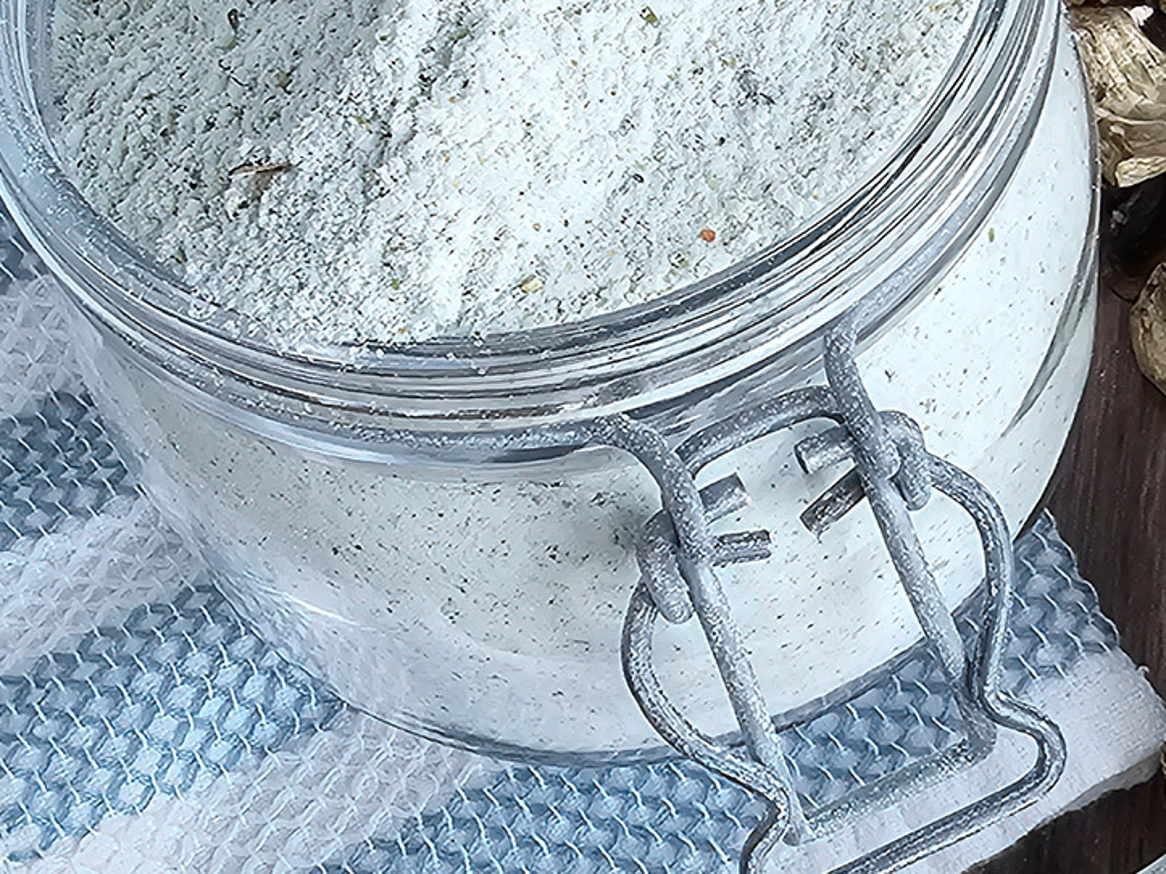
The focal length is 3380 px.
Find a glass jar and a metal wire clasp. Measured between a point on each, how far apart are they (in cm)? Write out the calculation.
Glass jar: pixel (499, 437), depth ≈ 28.6 cm
Metal wire clasp: pixel (703, 597), depth ≈ 28.7 cm
Offset in the image plane ≈ 2.2 cm
Depth offset = 28.7 - 28.6 = 0.1 cm
Total distance = sqrt(offset in the image plane^2 + depth offset^2) = sqrt(2.2^2 + 0.1^2) = 2.2 cm
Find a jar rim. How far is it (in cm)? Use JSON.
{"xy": [470, 365], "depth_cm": 27.6}
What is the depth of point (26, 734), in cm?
36.4
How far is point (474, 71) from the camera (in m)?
0.272
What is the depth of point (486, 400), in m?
0.279
